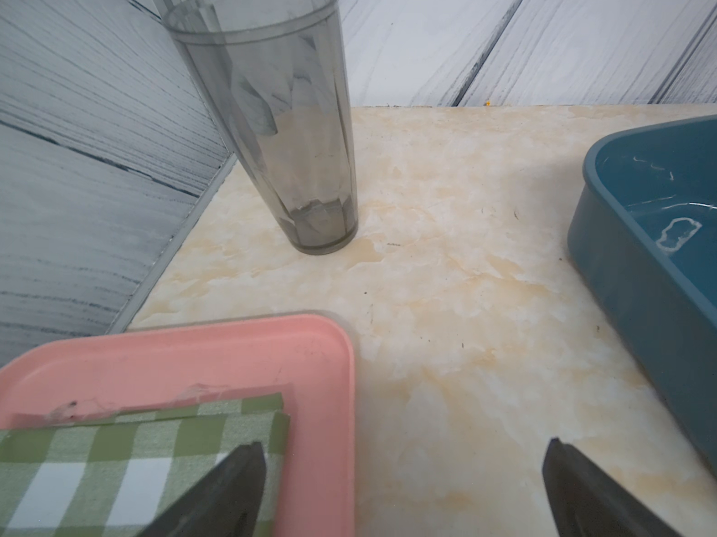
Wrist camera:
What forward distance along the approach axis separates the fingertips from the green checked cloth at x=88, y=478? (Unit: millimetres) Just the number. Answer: 24
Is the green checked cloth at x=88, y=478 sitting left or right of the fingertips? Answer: left
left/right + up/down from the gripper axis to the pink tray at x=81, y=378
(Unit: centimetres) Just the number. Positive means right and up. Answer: (-18.8, -4.7)
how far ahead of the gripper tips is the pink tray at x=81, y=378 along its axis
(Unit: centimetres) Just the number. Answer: 7.6
